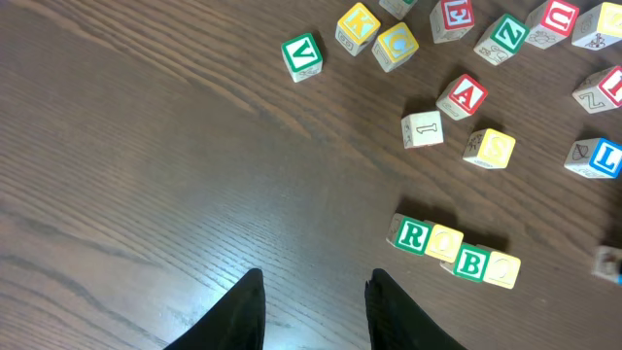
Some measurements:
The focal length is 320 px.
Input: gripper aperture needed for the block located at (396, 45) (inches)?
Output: 1.5
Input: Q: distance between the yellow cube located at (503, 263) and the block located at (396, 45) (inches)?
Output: 9.0
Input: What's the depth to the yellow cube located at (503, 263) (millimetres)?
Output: 294
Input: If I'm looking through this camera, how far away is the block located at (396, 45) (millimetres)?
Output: 293
